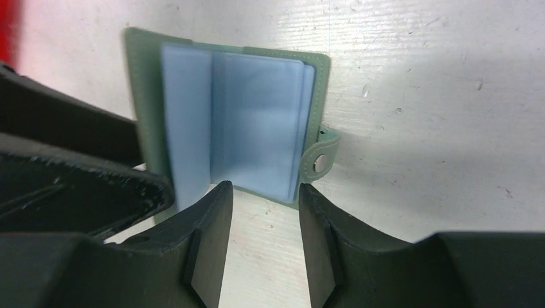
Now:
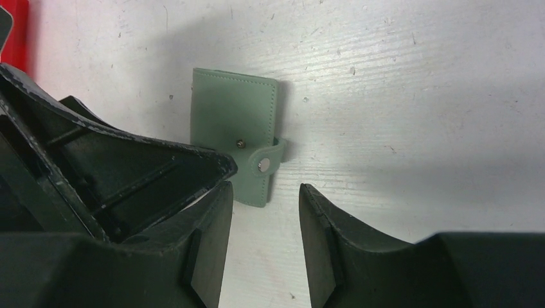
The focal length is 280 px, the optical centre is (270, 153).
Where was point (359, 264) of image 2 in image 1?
on the gripper
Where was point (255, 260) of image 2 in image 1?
[290, 281]
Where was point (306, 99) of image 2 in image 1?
[400, 110]
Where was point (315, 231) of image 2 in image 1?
on the gripper
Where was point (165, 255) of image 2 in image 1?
on the gripper
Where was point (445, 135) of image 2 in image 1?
out of view
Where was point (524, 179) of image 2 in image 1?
out of view
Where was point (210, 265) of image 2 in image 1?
on the gripper
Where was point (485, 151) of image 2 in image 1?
out of view
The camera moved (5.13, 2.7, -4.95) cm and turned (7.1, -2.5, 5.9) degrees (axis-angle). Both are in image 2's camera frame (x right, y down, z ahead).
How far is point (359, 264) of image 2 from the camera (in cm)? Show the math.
Same point in image 1: it moves with the camera, so can't triangulate
Estimated depth: about 5.1 cm
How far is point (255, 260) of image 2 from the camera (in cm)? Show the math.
Same point in image 1: (290, 281)
Lens distortion: small
Corrected for the turn = (290, 281) rotated by (-7.1, 2.5, -5.9) degrees = (320, 323)
Disparity in x = 320 - 255 = 65 px
Pixels from centre = 320 - 270 = 50 px
Depth = (focal length * move right - pixels from centre * move ahead) / disparity = (280 * 5.13 - 50 * (-4.95)) / 65 = (1436.4 - (-247.5)) / 65 = 1683.9 / 65 = 25.9 cm
